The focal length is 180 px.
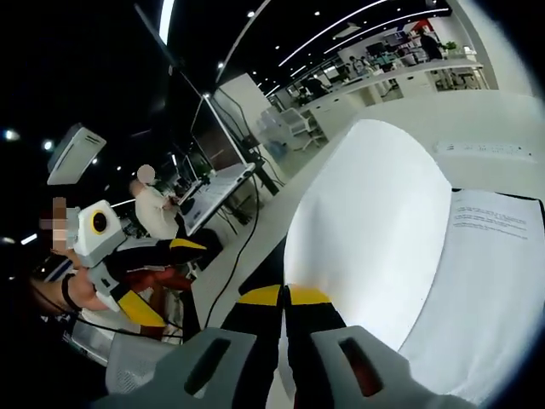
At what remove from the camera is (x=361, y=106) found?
210.6 cm

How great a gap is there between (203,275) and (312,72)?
5484 mm

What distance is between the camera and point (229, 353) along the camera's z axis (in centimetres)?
4.4

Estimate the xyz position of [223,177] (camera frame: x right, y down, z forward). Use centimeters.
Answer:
(-18.8, -10.3, 58.0)

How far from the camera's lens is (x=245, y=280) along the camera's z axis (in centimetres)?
33.5

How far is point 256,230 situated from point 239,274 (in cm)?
14.0

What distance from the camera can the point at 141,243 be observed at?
0.17m

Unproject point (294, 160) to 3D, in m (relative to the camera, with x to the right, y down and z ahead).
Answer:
(0.281, -0.895, 3.294)

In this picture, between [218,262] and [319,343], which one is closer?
[319,343]

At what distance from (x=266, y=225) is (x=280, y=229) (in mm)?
69

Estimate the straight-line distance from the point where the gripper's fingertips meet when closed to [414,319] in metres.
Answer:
0.12

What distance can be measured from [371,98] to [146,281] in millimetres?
3292

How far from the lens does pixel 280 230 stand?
403mm

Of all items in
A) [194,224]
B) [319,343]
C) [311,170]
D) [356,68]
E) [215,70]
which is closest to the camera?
[319,343]

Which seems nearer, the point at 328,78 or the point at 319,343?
the point at 319,343

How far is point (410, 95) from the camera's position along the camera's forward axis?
4.385 ft

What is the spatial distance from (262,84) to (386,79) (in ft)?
12.21

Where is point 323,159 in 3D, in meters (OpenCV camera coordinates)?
(0.148, -0.163, 0.579)

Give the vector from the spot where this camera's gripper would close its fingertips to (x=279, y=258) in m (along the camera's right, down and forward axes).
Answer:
(-0.003, 0.033, 0.204)

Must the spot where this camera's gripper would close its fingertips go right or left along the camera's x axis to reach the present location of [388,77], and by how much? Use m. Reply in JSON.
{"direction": "right", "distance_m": 1.312}

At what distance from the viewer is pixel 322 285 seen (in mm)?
110

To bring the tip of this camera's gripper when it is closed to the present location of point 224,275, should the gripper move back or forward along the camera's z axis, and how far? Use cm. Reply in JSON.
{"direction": "forward", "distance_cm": 26.8}

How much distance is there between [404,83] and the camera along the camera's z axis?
1.27 m

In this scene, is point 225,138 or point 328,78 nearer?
point 225,138

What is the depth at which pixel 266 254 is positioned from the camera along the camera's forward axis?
1.198 ft

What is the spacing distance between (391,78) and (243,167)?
2209 millimetres

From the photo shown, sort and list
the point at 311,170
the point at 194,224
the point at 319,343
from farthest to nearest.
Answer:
the point at 311,170
the point at 194,224
the point at 319,343
